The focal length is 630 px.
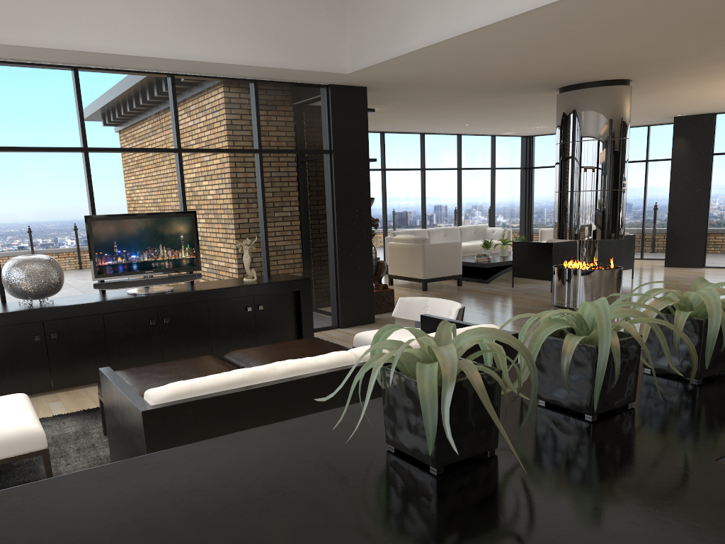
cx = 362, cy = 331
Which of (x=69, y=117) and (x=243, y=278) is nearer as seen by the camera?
(x=69, y=117)

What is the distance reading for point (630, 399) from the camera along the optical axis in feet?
4.17

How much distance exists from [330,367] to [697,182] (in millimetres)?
10888

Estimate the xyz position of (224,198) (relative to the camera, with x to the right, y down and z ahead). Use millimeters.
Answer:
(-1429, -1382, 6487)

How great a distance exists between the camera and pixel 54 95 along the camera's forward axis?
217 inches

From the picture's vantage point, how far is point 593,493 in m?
0.92

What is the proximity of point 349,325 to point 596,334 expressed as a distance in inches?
247

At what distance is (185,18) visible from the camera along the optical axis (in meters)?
5.39

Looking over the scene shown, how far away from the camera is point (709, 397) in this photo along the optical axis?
131cm

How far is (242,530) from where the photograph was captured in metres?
0.85

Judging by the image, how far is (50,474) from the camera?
3.24 m

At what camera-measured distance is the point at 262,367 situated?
2.73 metres

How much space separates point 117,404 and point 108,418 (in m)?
0.30

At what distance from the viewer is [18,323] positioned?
16.2 feet

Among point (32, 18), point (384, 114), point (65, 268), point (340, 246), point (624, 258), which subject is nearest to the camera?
point (32, 18)

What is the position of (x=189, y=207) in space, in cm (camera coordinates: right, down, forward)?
(-175, -125, 630)

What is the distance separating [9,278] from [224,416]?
3.43 m

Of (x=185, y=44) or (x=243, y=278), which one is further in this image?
(x=243, y=278)

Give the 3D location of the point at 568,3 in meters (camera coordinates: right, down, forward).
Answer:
(1.39, -2.21, 4.21)

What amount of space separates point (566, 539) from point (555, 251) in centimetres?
905

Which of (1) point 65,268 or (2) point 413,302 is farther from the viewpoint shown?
(1) point 65,268

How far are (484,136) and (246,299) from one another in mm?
9221

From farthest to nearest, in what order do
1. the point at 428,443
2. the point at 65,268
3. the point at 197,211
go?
the point at 197,211
the point at 65,268
the point at 428,443
